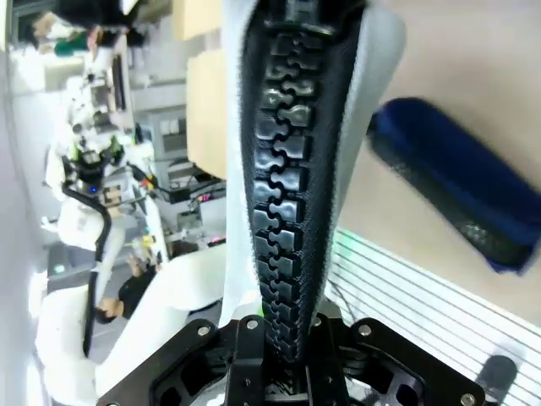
The z-distance from the camera to point (153,50) is 3277 mm.
Of point (194,140) and point (29,244), the camera is closer to point (194,140).
The estimated depth of point (508,175) from the camera is 231 mm.
Given point (465,260) and point (499,150), the farther one from the lens is point (465,260).
Point (296,227) appears at a camera distance of 79 mm.
